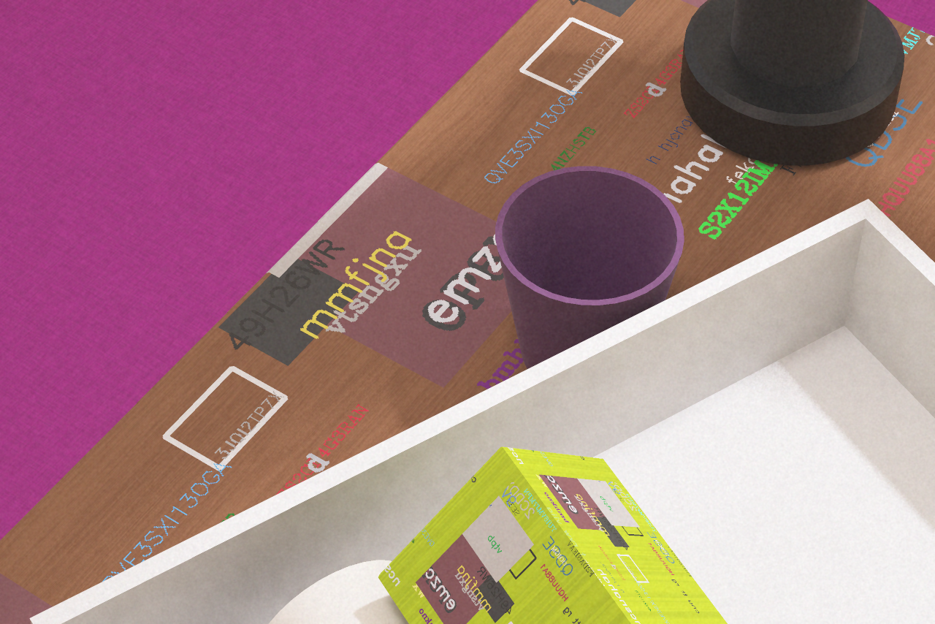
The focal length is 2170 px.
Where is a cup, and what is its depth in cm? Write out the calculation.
Location: (584, 255)
Edge pixels: (506, 285), (671, 203)
Apparent span = √((671 - 506)² + (285 - 203)²) = 184 px
Actual span ≈ 8.2 cm
Distance = focal length · actual span / apparent span = 2170 · 8.2 / 184 = 96.7 cm
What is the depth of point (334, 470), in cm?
85.2
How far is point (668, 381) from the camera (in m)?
0.937
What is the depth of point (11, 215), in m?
2.118
